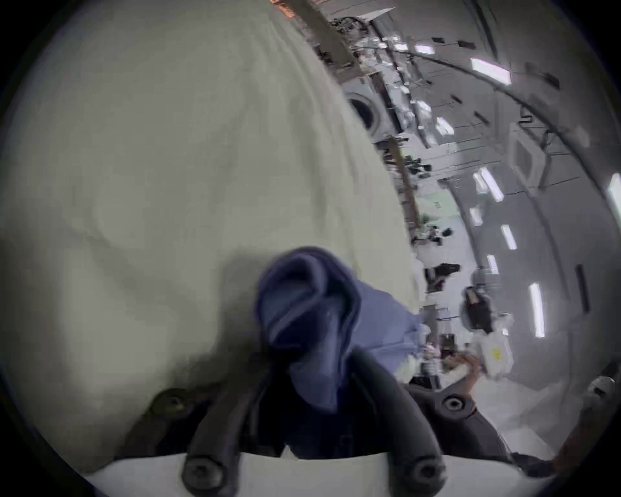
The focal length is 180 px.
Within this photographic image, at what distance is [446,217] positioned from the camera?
4.255 meters

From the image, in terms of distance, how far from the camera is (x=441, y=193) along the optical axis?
4677 mm

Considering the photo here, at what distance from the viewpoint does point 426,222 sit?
12.362ft

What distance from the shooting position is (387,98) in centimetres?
98.8

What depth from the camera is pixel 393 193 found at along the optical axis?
949 mm

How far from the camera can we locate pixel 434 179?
18.970 feet

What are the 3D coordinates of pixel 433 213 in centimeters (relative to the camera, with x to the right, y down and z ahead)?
(356.7, -102.4, 451.6)

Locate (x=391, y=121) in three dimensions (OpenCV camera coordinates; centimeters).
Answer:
(65.0, -102.6, 116.0)

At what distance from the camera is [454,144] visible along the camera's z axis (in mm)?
4756

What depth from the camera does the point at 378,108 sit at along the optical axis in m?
1.080

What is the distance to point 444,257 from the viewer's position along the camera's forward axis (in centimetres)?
461.8
